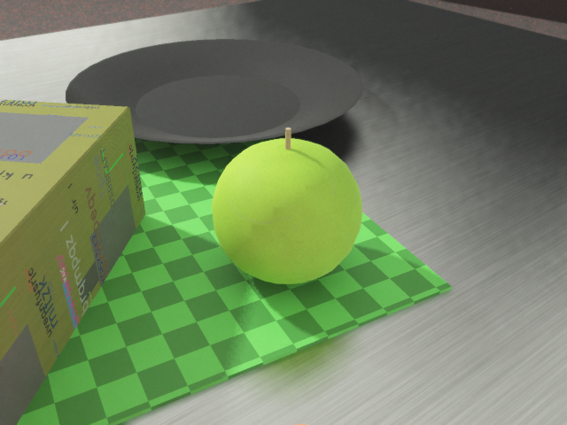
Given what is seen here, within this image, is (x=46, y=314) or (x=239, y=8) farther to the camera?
(x=239, y=8)

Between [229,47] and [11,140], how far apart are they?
13.13 inches

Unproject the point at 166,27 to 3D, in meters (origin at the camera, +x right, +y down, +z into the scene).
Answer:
(-0.147, -0.232, 0.703)

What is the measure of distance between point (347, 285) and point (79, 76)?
317 millimetres

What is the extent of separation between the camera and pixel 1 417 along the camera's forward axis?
20.5 cm

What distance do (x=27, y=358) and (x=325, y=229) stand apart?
0.434ft

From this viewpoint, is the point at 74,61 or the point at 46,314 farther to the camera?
the point at 74,61

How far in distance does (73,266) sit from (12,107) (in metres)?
0.106

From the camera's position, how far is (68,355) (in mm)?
246

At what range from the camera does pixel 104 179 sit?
277 millimetres

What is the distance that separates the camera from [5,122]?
0.929 ft

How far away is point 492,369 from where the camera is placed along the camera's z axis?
244 mm

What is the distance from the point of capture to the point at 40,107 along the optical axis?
30.0 centimetres

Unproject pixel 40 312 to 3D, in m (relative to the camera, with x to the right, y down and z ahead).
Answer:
(-0.098, 0.041, 0.226)

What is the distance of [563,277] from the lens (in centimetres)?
29.7

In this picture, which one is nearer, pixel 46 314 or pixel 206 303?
pixel 46 314

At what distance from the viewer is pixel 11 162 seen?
247 mm
